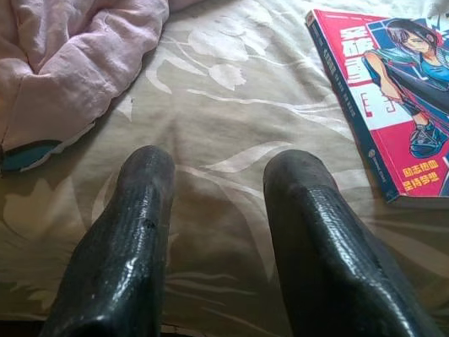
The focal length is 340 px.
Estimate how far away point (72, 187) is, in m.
0.209
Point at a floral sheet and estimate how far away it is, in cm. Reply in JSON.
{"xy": [217, 100], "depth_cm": 24.3}
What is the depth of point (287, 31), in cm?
31.1
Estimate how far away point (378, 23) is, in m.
0.317
